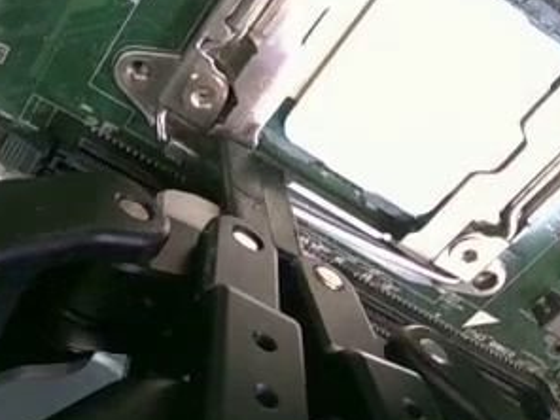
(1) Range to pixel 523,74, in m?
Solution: 0.151 metres.
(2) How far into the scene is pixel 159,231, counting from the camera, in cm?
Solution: 10.9 centimetres.
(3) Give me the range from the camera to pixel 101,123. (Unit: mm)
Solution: 156 millimetres.
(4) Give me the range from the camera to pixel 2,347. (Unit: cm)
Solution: 9.9 centimetres.
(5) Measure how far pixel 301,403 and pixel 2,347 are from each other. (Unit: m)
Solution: 0.043 metres.
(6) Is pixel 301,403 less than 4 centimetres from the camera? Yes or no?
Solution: No.
